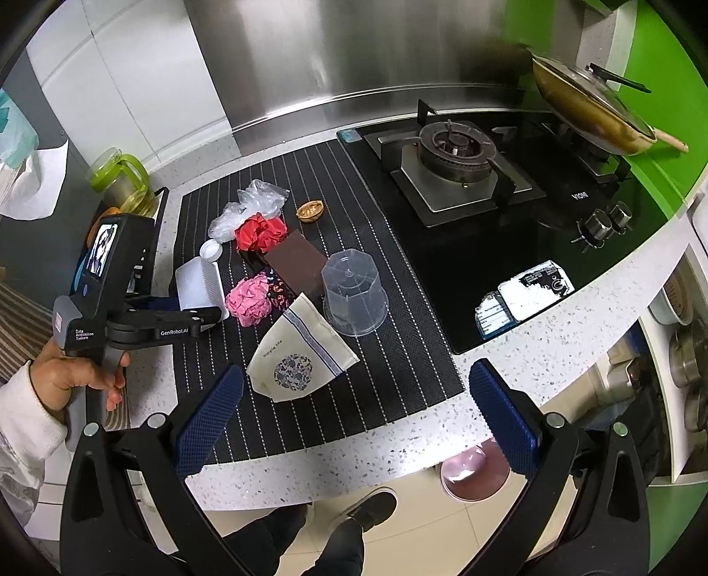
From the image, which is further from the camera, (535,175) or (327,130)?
(327,130)

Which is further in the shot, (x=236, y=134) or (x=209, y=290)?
(x=236, y=134)

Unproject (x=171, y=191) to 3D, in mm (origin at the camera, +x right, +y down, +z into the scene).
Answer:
(-362, -189, 428)

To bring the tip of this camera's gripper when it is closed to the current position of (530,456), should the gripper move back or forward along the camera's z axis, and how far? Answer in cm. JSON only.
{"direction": "back", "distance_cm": 7.4}

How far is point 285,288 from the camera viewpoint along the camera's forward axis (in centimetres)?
27.7

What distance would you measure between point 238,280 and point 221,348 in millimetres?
86

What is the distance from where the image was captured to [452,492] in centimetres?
57.6

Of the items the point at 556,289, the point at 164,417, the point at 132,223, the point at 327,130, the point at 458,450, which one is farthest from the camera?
the point at 327,130

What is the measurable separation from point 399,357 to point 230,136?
451 millimetres

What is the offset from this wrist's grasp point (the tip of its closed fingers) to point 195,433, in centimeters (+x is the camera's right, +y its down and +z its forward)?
(-5.2, 1.0, -6.2)

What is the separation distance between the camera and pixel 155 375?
263 mm

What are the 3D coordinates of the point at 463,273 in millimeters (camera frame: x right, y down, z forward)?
(122, -15, 285)

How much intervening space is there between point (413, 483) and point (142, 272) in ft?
3.359

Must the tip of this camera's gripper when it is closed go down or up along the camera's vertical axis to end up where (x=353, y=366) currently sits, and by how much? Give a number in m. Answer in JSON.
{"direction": "down", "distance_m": 0.040}

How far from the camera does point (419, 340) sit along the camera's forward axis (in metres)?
0.261

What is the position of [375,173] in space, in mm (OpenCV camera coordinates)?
(31, -164, 372)

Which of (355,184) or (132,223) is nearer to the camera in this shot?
(132,223)

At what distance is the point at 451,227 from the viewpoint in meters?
0.314

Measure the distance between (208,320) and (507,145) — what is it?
0.502 meters

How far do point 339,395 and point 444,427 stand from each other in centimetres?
10.4

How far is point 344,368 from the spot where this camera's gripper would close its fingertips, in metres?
0.113

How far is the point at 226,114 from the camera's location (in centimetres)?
36.6

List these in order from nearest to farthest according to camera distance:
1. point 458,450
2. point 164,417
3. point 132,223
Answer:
point 164,417 < point 132,223 < point 458,450

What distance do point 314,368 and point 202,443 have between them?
6.82 inches

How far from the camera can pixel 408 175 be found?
35.4 centimetres

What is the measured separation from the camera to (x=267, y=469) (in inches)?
8.35

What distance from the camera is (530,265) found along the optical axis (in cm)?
27.9
